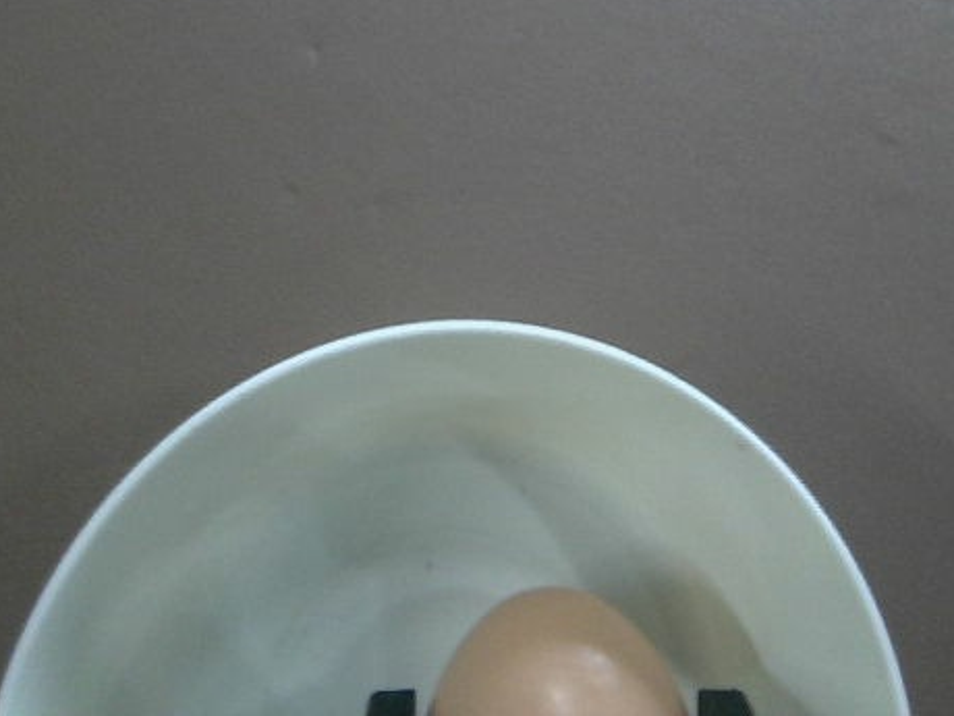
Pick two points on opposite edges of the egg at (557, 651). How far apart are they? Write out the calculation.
Real size ~ 3.3 cm
Edges: (457, 651), (656, 651)
Size in the image = 656 - 457 = 199 px
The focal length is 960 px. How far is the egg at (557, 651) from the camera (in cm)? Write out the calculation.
Distance from the camera = focal length * real size / size in the image = 960 * 3.3 / 199 = 15.9 cm
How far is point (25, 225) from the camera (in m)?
0.180
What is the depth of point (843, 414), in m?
0.193
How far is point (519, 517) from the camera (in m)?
0.176
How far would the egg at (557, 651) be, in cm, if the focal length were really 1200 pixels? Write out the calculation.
Distance from the camera = focal length * real size / size in the image = 1200 * 3.3 / 199 = 19.9 cm
